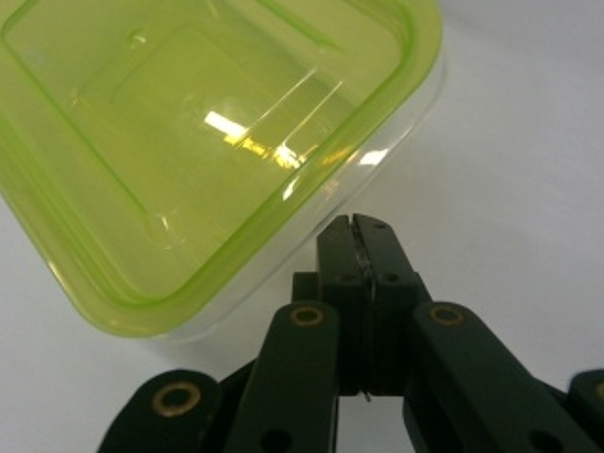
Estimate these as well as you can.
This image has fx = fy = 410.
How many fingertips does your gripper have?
Two
At what distance from the camera does the tub at pixel (172,142) appear (millimetres)?
177
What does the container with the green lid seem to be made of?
It seems to be made of see-through plastic.
distance point (421,397) and the tub at pixel (172,142)
(in millimetres)
147
Is point (144,178) at a shallower depth than point (472,80)?
nope
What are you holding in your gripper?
Nothing
